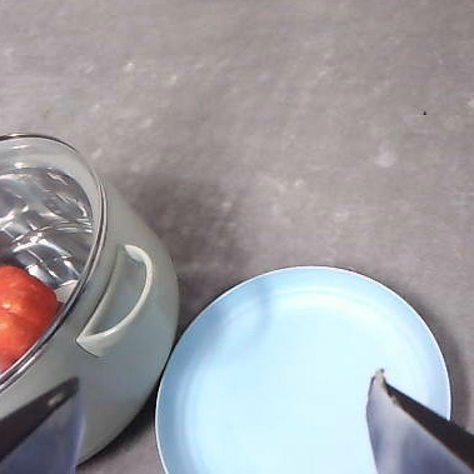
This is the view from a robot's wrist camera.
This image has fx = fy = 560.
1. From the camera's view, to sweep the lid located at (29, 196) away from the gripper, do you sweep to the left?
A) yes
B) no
A
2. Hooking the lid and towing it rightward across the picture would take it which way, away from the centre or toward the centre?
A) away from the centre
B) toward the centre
B
